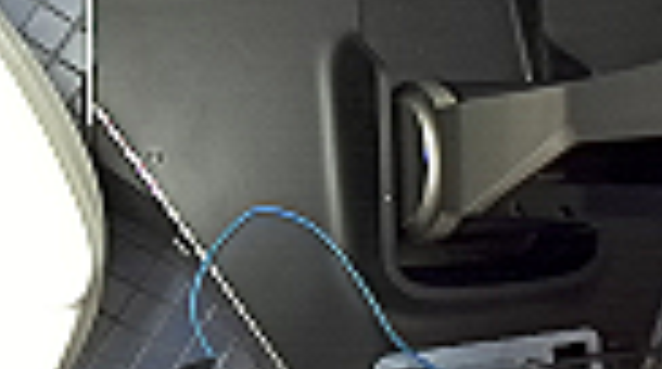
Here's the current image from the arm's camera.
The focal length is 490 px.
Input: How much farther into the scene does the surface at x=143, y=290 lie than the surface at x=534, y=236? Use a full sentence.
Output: The front-to-back separation from the surface at x=534, y=236 back to the surface at x=143, y=290 is 15.0 centimeters.
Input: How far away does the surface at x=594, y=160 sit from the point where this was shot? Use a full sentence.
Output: The camera is separated from the surface at x=594, y=160 by 28.5 centimeters.
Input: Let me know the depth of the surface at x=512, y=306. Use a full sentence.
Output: The camera is separated from the surface at x=512, y=306 by 43.9 centimeters.
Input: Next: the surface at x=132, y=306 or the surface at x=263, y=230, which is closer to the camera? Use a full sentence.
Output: Measured from the camera, the closer of the surface at x=132, y=306 and the surface at x=263, y=230 is the surface at x=263, y=230.
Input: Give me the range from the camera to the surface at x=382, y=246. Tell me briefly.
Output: The surface at x=382, y=246 is at a depth of 38.1 centimeters.
